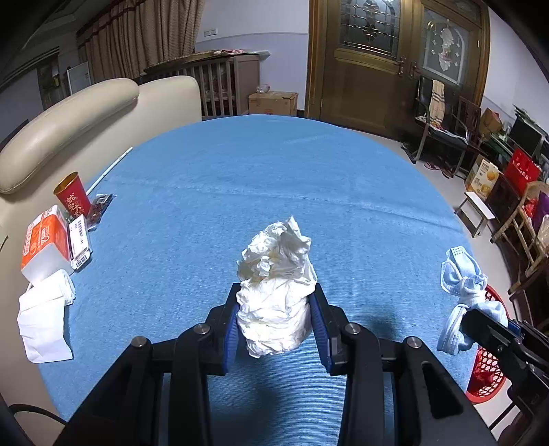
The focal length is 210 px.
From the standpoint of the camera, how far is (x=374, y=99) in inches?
74.20

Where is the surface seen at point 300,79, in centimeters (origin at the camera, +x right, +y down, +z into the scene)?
(31.2, -179.8, 193.0)

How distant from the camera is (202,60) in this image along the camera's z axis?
1378mm

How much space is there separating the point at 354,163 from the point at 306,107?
225.5cm

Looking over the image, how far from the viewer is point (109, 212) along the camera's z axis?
31.1 centimetres

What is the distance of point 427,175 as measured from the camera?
1603mm

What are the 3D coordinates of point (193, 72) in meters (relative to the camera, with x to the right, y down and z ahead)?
(-0.777, -1.591, 1.486)

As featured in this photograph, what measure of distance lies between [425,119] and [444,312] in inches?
89.22

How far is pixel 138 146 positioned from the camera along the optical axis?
517 mm

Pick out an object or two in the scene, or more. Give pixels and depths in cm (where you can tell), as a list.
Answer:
- mask (463,274)
- white paper bag (41,319)
- cream sofa (69,113)
- orange-and-white tissue pack (45,240)
- white straw (104,174): 40.8 cm
- crumpled white tissue wad (275,271): 10.7 cm

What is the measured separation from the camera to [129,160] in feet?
1.478

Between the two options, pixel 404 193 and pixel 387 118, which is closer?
pixel 404 193

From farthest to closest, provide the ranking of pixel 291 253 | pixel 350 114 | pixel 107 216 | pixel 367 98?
pixel 350 114 → pixel 367 98 → pixel 107 216 → pixel 291 253

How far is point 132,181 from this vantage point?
1.235 feet

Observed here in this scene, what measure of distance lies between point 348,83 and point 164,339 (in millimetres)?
2676

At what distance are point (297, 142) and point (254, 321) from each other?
17.87 inches

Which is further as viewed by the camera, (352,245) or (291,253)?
(352,245)

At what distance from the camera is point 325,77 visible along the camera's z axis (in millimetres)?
1857
